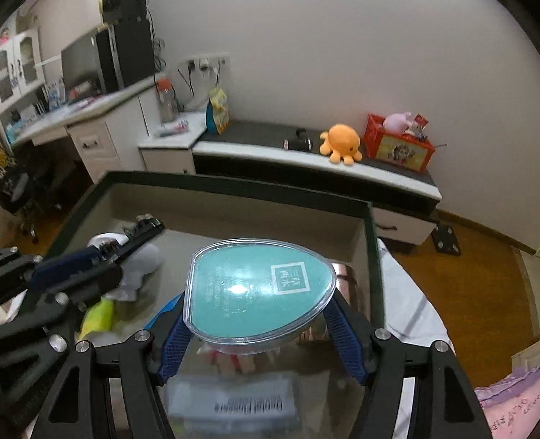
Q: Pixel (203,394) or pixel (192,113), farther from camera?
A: pixel (192,113)
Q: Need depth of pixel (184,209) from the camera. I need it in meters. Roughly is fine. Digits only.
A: 0.21
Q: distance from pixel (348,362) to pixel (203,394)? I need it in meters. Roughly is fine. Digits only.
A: 0.09
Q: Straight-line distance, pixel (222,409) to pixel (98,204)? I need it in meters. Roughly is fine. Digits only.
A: 0.23
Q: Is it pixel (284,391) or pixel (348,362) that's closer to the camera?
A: pixel (348,362)
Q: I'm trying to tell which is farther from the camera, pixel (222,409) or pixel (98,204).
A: pixel (98,204)
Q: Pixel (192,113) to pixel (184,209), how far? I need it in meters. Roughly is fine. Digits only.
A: 1.15
